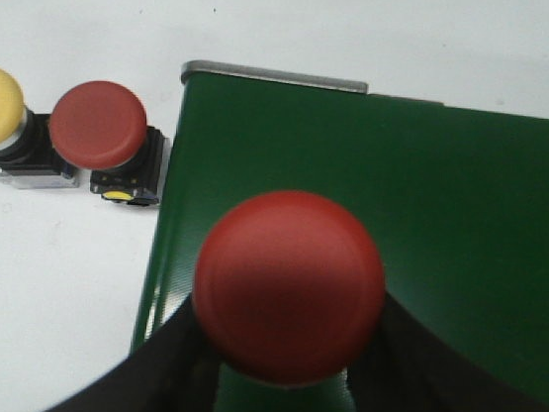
- Set the gripper width for the red button at (99, 118): how wide is it? Give it in inches.
= 1.5
- What's the distance to the red button at (99, 118) from the camera position? Give it in inches.
= 7.7
